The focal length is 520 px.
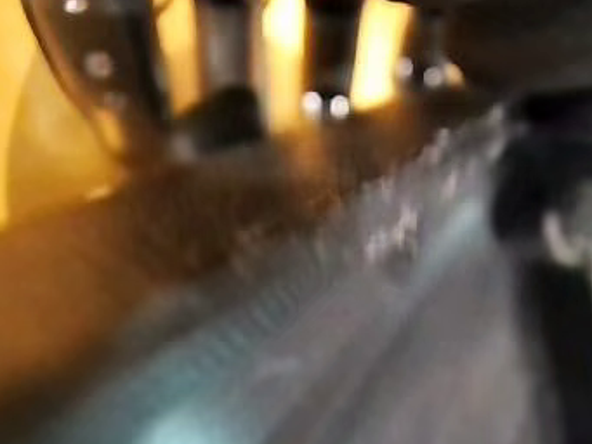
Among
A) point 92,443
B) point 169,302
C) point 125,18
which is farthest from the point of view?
point 125,18

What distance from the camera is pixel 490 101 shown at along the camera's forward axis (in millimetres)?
90

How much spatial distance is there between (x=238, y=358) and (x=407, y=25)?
0.062 m

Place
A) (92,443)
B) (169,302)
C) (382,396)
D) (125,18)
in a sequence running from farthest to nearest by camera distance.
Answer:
1. (382,396)
2. (125,18)
3. (169,302)
4. (92,443)

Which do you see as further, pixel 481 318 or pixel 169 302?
pixel 481 318

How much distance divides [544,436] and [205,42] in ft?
0.292

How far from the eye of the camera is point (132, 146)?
0.330 feet

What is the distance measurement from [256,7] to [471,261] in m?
0.074

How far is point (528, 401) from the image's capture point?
9.9 centimetres

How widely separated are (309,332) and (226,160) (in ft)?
0.111

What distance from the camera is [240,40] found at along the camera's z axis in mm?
91

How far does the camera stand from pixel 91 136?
0.167 metres

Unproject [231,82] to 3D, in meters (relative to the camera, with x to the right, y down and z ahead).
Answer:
(-0.012, -0.026, 0.095)

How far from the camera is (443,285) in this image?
12.1cm

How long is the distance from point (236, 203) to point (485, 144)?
4.7 centimetres

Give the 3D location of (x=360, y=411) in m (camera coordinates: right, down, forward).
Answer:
(0.012, 0.037, 0.104)

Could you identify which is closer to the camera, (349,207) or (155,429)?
(155,429)

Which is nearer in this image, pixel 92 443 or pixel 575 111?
pixel 92 443

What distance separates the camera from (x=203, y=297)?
67 millimetres

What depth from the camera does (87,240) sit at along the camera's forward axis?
0.061 metres

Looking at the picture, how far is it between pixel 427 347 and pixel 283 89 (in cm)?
6.4

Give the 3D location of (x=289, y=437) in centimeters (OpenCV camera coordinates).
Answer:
(-0.1, 2.8, 6.9)

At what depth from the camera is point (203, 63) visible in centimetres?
9.3
